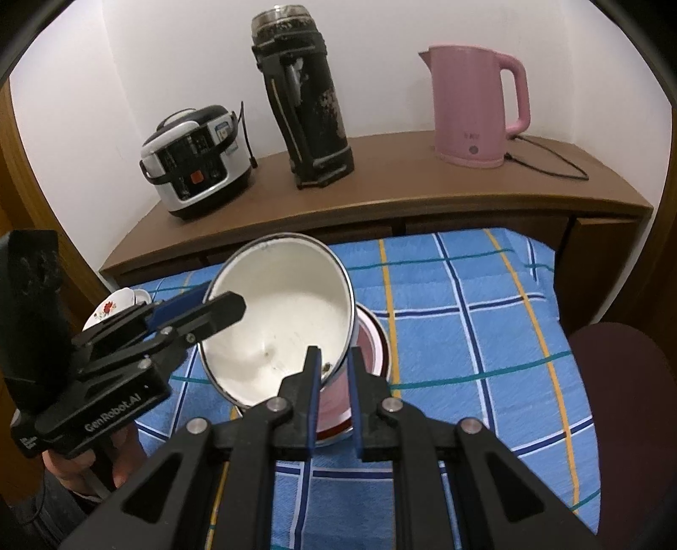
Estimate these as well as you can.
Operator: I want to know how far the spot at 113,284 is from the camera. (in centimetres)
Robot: about 52.3 centimetres
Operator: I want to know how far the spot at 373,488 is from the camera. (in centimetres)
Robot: about 15.5 centimetres
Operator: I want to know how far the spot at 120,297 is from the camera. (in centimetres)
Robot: about 38.0 centimetres
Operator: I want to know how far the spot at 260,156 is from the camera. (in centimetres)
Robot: about 66.8 centimetres
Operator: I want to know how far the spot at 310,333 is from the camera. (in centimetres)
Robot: about 16.4 centimetres
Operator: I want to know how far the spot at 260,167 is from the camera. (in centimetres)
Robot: about 59.8 centimetres
